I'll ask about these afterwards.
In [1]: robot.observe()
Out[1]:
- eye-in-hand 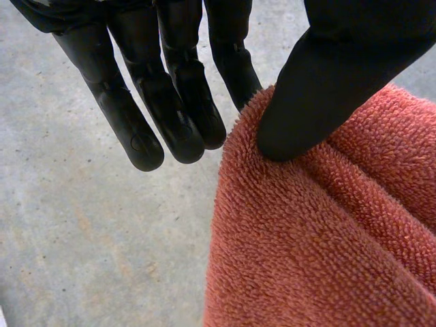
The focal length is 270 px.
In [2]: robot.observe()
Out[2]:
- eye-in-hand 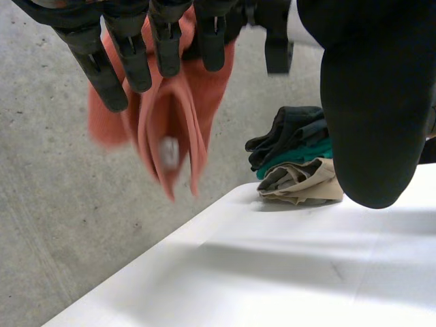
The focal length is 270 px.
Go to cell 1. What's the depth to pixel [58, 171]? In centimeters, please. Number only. 70.8
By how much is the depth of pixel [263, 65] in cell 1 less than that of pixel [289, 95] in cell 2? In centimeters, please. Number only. 48.0
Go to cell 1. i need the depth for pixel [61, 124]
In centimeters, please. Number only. 74.7
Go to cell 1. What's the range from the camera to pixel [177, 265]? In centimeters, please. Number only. 68.0
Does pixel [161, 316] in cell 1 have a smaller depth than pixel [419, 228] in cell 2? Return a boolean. false
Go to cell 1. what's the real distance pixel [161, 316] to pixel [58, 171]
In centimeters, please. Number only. 45.8
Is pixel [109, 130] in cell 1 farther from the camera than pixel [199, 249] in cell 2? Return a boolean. true
